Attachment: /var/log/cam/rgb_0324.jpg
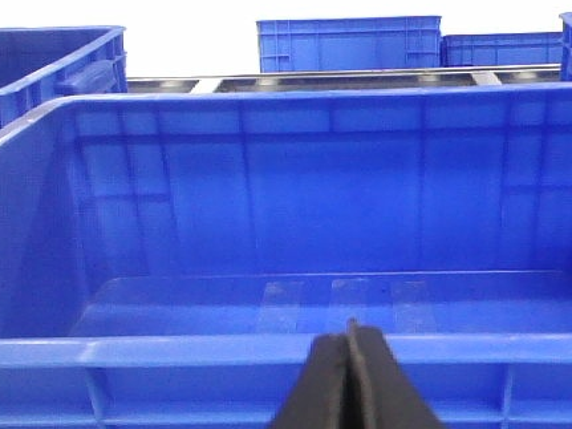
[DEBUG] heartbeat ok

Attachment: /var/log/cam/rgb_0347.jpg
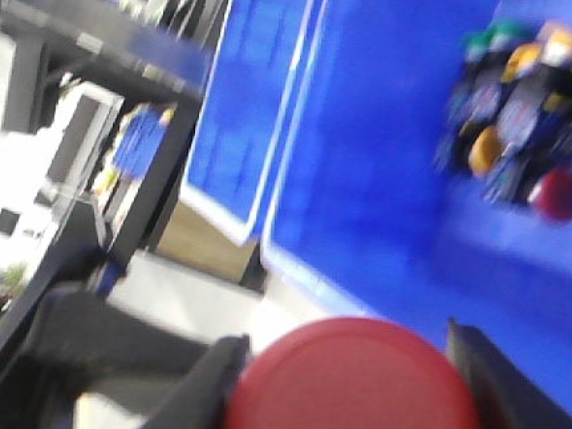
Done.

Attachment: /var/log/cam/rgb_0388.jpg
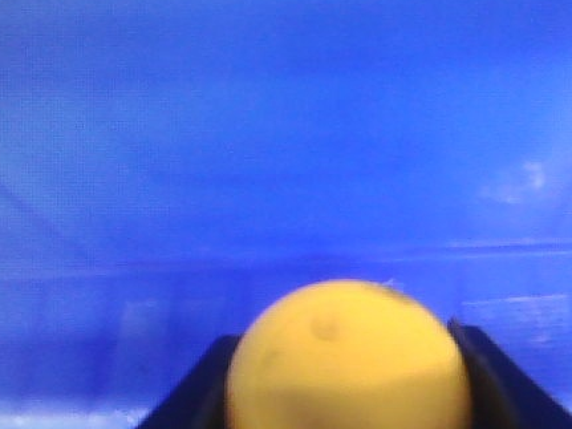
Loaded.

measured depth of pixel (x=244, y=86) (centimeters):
13
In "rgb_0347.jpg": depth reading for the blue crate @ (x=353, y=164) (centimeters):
56
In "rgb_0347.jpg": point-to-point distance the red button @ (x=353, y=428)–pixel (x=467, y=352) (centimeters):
2
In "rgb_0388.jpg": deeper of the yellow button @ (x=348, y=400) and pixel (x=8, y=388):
pixel (x=8, y=388)
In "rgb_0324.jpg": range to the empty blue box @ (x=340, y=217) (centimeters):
53
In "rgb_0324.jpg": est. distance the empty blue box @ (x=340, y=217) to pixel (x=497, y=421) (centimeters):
32
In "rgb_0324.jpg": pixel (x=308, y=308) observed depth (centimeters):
52
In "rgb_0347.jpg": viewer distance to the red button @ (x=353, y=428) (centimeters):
9
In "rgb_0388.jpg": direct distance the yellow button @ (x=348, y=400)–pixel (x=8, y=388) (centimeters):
15
